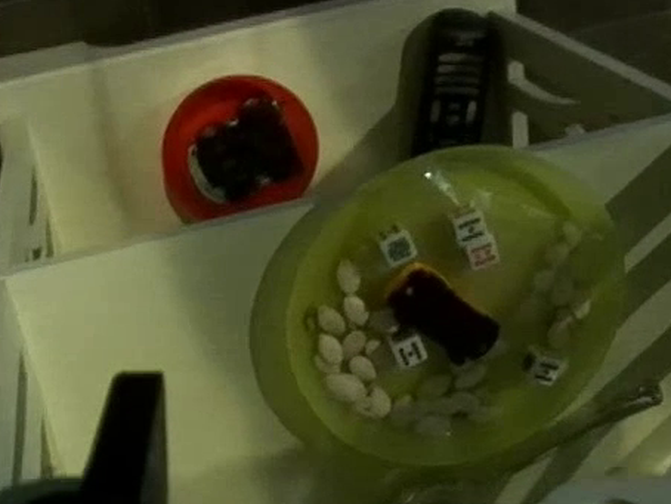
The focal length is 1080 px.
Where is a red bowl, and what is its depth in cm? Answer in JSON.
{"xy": [229, 99], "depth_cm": 80.5}
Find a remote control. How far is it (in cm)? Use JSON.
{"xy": [452, 82], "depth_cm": 82.0}
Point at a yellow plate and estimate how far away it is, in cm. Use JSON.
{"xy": [510, 283], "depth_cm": 56.6}
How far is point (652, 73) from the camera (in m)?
0.973
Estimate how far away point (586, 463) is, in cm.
64.7
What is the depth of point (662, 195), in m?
0.582
